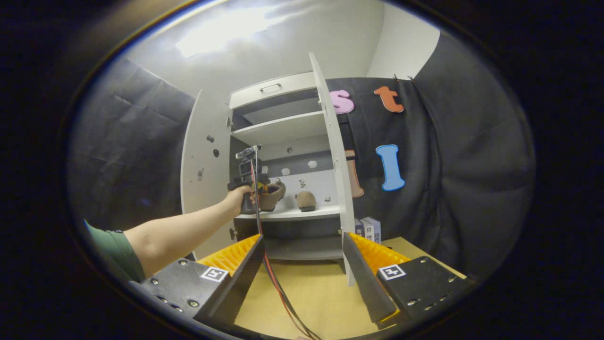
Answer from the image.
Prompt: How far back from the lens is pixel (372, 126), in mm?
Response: Looks like 849 millimeters.

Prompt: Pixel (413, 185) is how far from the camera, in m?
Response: I'd say 0.765 meters.

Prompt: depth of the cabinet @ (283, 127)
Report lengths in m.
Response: I'd estimate 0.714 meters.

